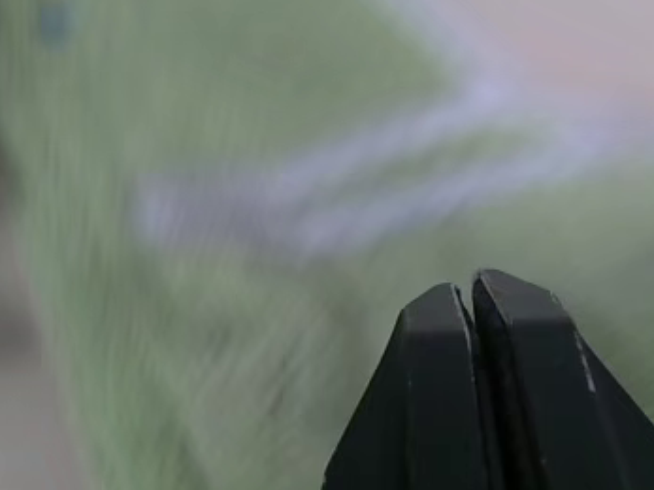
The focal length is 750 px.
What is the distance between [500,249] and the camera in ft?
0.37

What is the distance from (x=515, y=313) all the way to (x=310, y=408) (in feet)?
0.13

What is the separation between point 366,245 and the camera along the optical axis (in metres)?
0.12

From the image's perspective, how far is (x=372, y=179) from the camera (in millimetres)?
128

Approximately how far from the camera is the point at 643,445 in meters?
0.06

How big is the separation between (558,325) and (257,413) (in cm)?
4.7

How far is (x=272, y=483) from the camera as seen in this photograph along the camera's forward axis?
9.5cm

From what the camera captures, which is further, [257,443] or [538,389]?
[257,443]

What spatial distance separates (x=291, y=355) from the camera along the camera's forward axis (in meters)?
0.11

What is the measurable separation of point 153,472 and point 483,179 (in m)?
0.07

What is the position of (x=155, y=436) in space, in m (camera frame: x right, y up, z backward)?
(-0.023, -0.026, -0.104)

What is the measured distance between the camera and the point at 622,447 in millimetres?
61

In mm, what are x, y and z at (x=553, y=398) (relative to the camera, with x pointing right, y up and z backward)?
(20, -14, -64)

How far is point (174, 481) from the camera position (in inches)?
3.89

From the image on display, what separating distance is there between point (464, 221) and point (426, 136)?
0.068ft

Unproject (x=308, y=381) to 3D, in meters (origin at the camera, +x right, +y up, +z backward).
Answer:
(-0.003, -0.019, -0.106)

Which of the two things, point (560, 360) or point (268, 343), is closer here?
point (560, 360)

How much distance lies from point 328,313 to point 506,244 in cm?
2.9

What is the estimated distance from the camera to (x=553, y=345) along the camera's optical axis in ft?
0.23

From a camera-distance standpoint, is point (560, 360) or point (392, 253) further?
point (392, 253)

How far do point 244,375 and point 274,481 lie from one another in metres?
0.02
